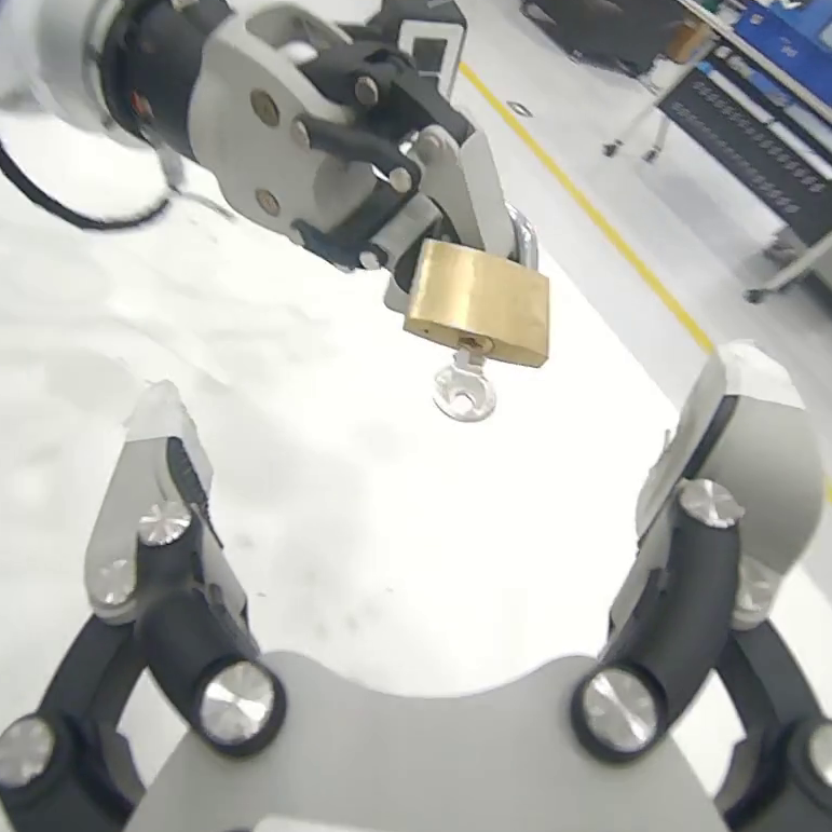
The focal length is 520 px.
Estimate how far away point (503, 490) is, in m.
0.371
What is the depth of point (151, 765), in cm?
21.4
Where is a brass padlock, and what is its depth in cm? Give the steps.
Pixel: (472, 299)
Edge pixels: (413, 284), (548, 322)
Apparent size = √((548 − 413)² + (322 − 284)²) = 140 px
Physical size ≈ 4.2 cm
Depth = focal length × physical size ÷ apparent size = 520 × 4.2 ÷ 140 = 15.6 cm
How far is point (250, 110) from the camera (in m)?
0.163
